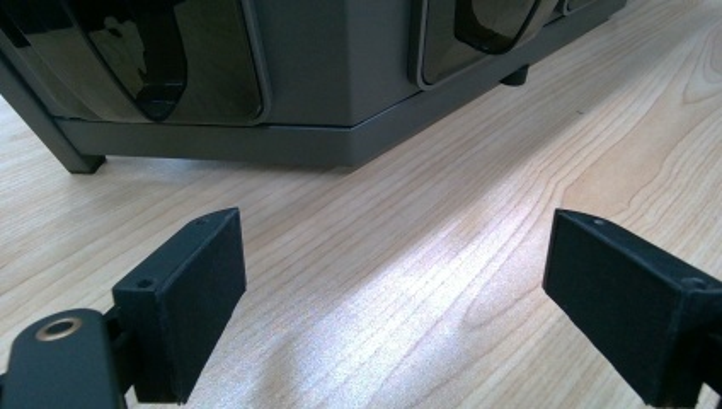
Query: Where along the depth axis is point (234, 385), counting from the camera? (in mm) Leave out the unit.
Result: 130
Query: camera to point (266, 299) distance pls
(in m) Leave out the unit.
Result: 0.153
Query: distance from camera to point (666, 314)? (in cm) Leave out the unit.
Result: 6.4
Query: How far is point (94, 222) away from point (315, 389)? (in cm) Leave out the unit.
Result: 14.3
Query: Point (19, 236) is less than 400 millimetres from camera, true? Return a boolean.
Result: True
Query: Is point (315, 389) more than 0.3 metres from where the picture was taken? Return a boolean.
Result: False
